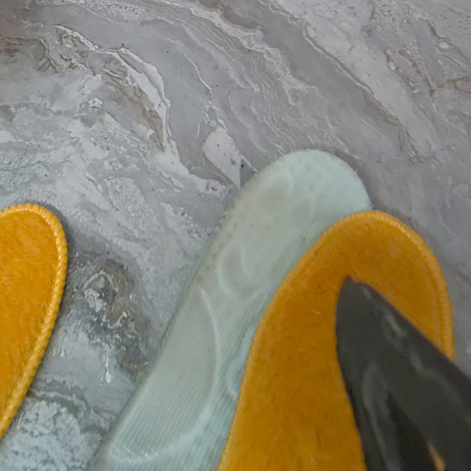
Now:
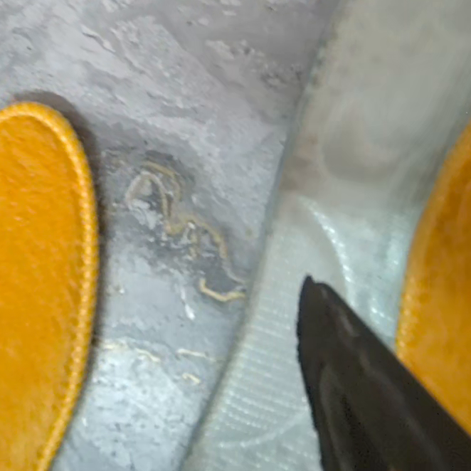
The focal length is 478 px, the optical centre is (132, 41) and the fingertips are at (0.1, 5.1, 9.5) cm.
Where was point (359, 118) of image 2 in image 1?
[240, 253]
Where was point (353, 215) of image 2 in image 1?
[227, 313]
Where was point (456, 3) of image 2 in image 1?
[291, 210]
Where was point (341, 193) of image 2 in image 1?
[224, 294]
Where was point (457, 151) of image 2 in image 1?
[283, 282]
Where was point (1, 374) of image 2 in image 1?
out of view
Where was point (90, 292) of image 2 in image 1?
[42, 344]
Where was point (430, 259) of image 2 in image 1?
[263, 337]
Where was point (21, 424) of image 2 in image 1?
out of view
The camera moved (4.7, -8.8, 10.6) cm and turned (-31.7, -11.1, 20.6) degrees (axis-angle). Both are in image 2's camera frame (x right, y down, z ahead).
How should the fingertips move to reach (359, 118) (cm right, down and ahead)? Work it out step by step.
Same point in image 1: (240, 253)
Lens distortion: small, but non-square pixels can throw off triangulation
Depth by eye ≈ 13.0 cm
Right of the camera = (x − centre x) × depth / focal length = (359 − 132) × 13.0 / 478 = 6.2 cm
Down from the camera = (y − centre y) × depth / focal length = (118 − 41) × 13.0 / 478 = 2.1 cm
Offset = (right, down, depth) − fingertips = (6.2, 2.1, 13.0) − (0.1, 5.1, 9.5) = (6.1, -3.0, 3.5) cm
If I closed now, would that point be between the fingertips? no
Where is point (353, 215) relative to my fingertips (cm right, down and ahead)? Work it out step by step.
Same point in image 1: (227, 313)
Lens distortion: small
With the camera's turn undone = (227, 313) rotated by (31.7, 11.1, -20.6) degrees = (352, -27)
Parallax in y = -27 − 215 = -242 px
Pixels from centre = -27 − 41 = -68 px
Depth = (focal length × move down − pixels from centre × move ahead) / parallax = (478 × (-8.8) − (-68) × 10.6) / (-242) = (-4206.4 − (-720.8)) / (-242) = -3485.6 / (-242) = 14.4 cm
Right of the camera ≈ 6.7 cm
Down from the camera ≈ 4.9 cm
Offset = (right, down, depth) − fingertips = (6.7, 4.9, 14.4) − (0.1, 5.1, 9.5) = (6.6, -0.2, 4.9) cm
If I closed now, would that point be between the fingertips? no
